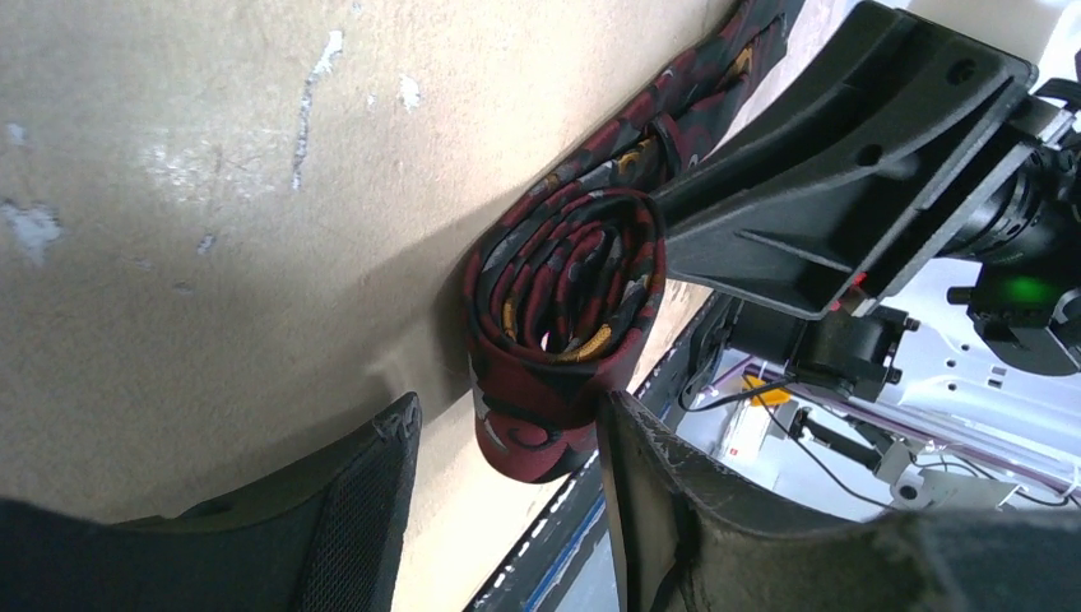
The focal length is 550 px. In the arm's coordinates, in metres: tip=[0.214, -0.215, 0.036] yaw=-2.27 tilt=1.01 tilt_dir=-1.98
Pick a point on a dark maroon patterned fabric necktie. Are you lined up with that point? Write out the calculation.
Dark maroon patterned fabric necktie: pixel (565, 267)
Where the gripper would land if lowered straight down: (520, 403)
Gap right in the picture ≈ 0.039 m
Gap up in the picture ≈ 0.021 m
Picture right, in the arm's axes = (cos(yaw), sin(yaw)) = (cos(-2.27), sin(-2.27)) = (-0.644, -0.765)
Picture up, in the arm's axes = (-sin(yaw), cos(yaw)) = (0.765, -0.644)
Move = gap right * picture right + gap up * picture up = 0.039 * (-0.644, -0.765) + 0.021 * (0.765, -0.644) = (-0.009, -0.043) m
New position = tip + move = (0.214, -0.215) + (-0.009, -0.043) = (0.205, -0.258) m
Length of the move = sqrt((-0.009)^2 + (-0.043)^2) = 0.044 m
Lined up (within 0.02 m)? 0.044 >= 0.02, so no
